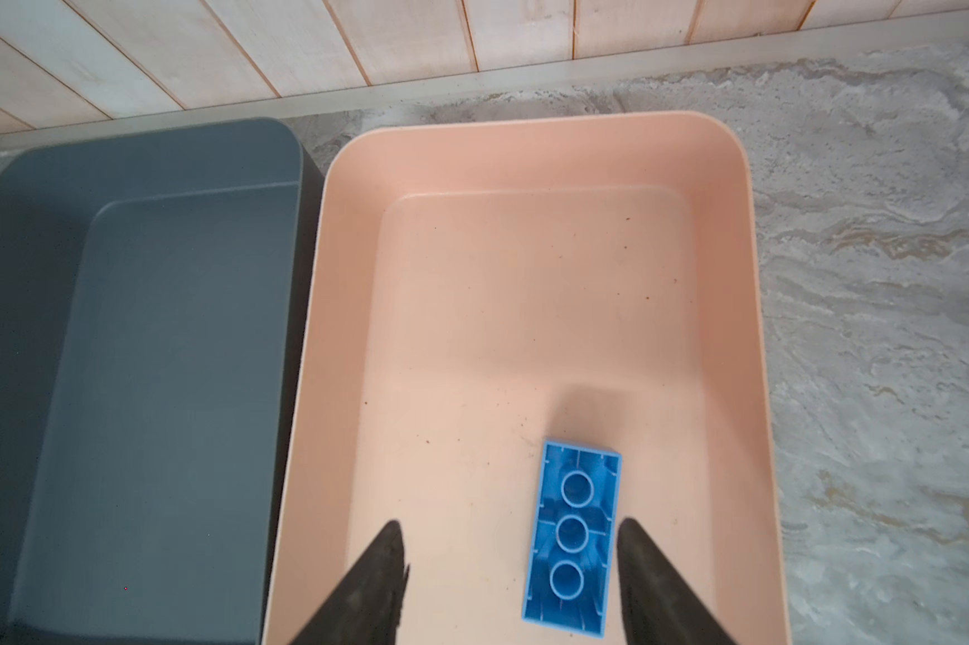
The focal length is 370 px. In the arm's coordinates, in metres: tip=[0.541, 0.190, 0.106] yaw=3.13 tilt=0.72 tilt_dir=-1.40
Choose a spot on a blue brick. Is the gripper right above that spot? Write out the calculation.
Blue brick: at (573, 531)
Spot straight below the gripper: (532, 486)
Error right in the image: about 0.018 m
Error up in the image: about -0.013 m
Image right, in the arm's axes = (cos(yaw), sin(yaw)) = (cos(3.13), sin(3.13)) = (-1.000, 0.012)
Image up, in the arm's axes = (-sin(yaw), cos(yaw)) = (-0.012, -1.000)
Move = error right * image right + error up * image up = 0.018 * (-1.000, 0.012) + (-0.013) * (-0.012, -1.000) = (-0.018, 0.013) m
Goal = tip + move = (0.541, 0.190) + (-0.018, 0.013) = (0.523, 0.203) m
Length of the move = sqrt((-0.018)^2 + 0.013^2) = 0.022 m
Lined up (within 0.02 m)? 0.022 >= 0.02, so no
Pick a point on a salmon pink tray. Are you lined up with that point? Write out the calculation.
Salmon pink tray: at (748, 289)
Spot straight below the gripper: (532, 486)
Error right in the image: about 0.088 m
Error up in the image: about 0.074 m
Image right, in the arm's axes = (cos(yaw), sin(yaw)) = (cos(3.13), sin(3.13)) = (-1.000, 0.012)
Image up, in the arm's axes = (-sin(yaw), cos(yaw)) = (-0.012, -1.000)
Move = error right * image right + error up * image up = 0.088 * (-1.000, 0.012) + 0.074 * (-0.012, -1.000) = (-0.089, -0.073) m
Goal = tip + move = (0.541, 0.190) + (-0.089, -0.073) = (0.452, 0.117) m
Length of the move = sqrt((-0.089)^2 + (-0.073)^2) = 0.115 m
Lined up (within 0.02 m)? 0.115 >= 0.02, so no
